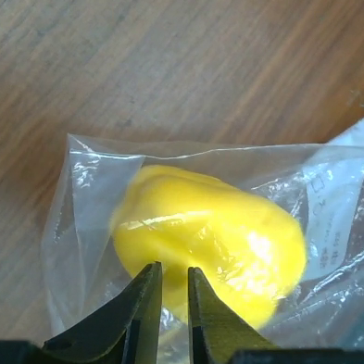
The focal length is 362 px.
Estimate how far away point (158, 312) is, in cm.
13.2
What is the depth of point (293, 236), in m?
0.181
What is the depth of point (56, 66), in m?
0.161
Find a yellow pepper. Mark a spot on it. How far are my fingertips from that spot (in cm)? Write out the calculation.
Where the fingertips would meet: pixel (173, 274), depth ≈ 14.8 cm
Yellow pepper: pixel (211, 243), depth ≈ 16.0 cm
Ahead = object depth - fingertip depth = 16.0 - 14.8 = 1.2 cm
Right of the fingertips ≈ 1.6 cm
Down from the fingertips ≈ -1.1 cm
Total distance = √(ahead² + right² + down²) = √(1.2² + 1.6² + (-1.1)²) = 2.3 cm
